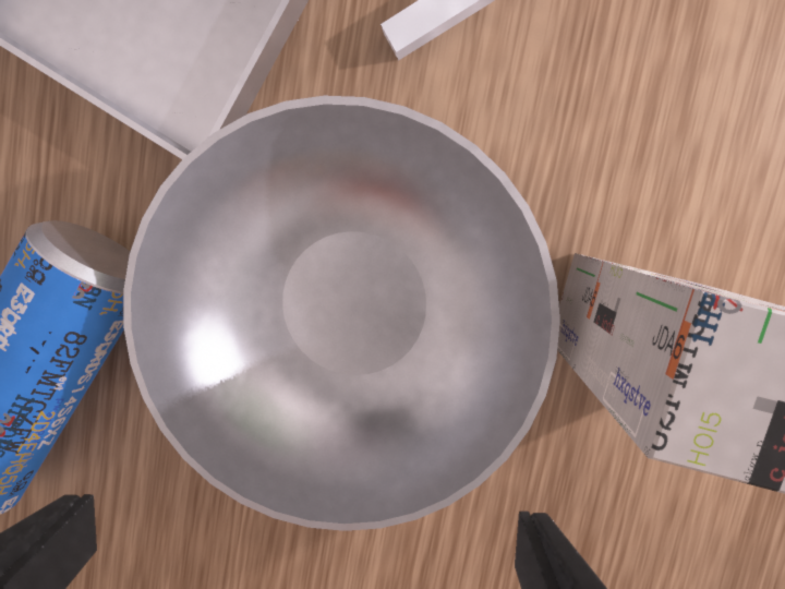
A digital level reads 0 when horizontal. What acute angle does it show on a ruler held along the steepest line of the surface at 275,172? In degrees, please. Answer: 45
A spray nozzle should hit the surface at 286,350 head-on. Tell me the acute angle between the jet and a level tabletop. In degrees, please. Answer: 83
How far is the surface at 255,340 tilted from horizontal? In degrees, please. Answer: 32
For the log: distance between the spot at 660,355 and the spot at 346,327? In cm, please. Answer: 15.5
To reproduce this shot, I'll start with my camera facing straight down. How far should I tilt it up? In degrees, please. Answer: 9
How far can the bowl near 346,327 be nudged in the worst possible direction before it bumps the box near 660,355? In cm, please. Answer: 0.7
